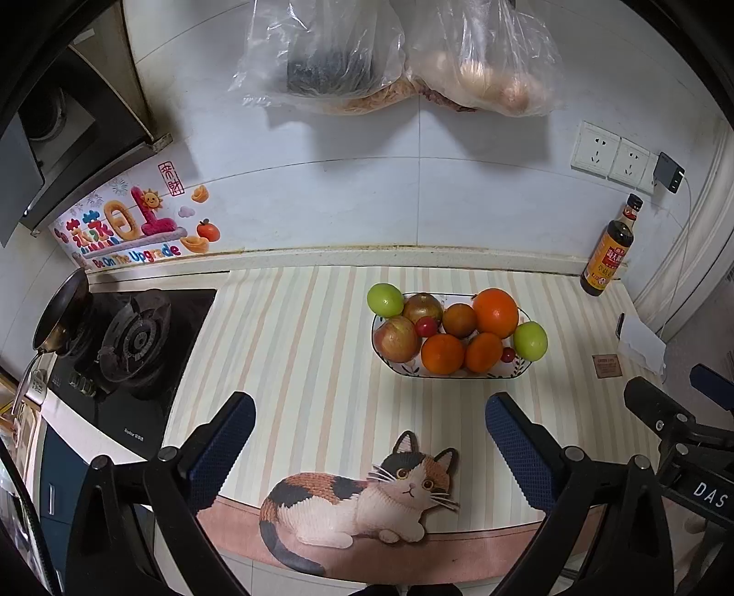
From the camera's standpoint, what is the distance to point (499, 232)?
475mm

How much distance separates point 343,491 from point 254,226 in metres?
0.493

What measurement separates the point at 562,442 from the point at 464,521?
0.190 m

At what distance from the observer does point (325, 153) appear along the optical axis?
0.383m

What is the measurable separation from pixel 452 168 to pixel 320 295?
32.7 cm

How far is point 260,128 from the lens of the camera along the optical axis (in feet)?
1.122

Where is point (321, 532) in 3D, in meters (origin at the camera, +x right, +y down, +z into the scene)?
(-0.064, 0.294, 0.287)

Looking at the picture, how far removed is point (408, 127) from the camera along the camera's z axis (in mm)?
337

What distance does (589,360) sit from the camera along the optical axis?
393mm

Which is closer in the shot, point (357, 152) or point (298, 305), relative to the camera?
point (357, 152)

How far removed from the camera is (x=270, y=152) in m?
0.379

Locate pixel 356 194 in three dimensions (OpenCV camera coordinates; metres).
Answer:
(-0.022, -0.197, 0.444)

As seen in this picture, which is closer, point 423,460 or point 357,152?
point 423,460

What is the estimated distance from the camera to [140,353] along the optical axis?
17.56 inches

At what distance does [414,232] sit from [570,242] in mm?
333

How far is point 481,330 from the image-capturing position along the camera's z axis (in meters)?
0.407

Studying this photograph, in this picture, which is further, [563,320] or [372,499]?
[563,320]

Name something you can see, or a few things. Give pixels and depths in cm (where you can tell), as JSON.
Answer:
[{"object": "pan", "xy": [62, 316]}, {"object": "largest", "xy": [496, 313], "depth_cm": 38.9}, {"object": "patterned white dish", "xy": [520, 365], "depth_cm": 38.7}, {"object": "gas stove", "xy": [133, 339], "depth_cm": 47.5}]
